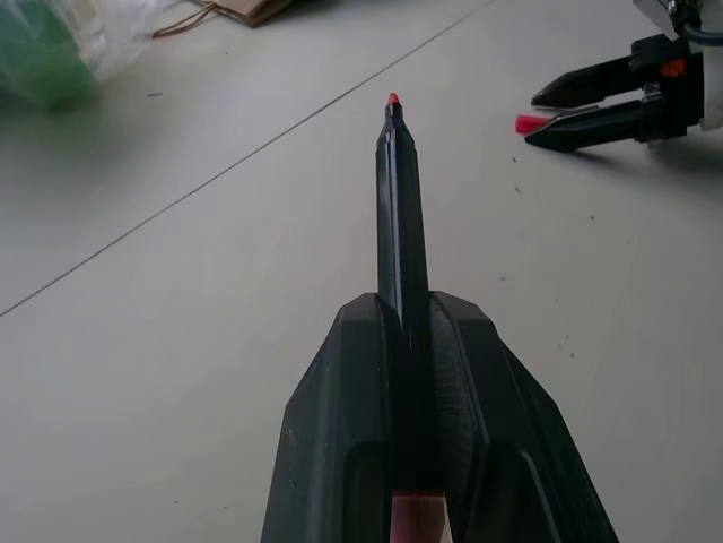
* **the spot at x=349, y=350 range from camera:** 7.1cm
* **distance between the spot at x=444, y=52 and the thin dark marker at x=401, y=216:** 33.5cm
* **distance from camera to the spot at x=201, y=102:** 33.6cm
